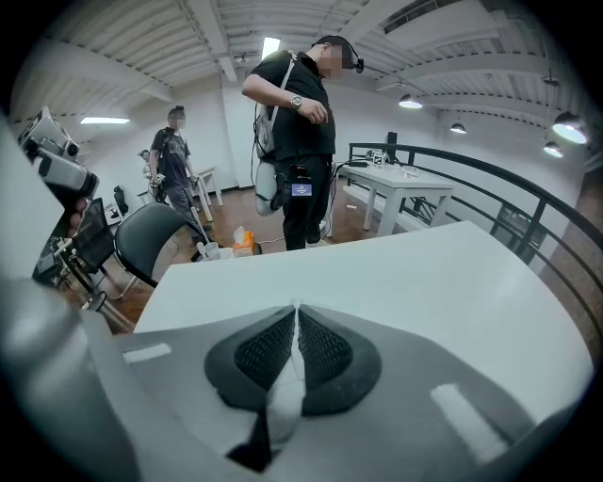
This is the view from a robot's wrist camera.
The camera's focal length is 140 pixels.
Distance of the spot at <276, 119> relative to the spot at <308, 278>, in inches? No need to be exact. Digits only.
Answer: 30
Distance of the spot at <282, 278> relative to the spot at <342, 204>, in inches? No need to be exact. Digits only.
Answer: 85
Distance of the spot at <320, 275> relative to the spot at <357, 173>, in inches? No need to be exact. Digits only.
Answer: 28
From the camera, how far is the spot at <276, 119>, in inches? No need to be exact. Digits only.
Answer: 22
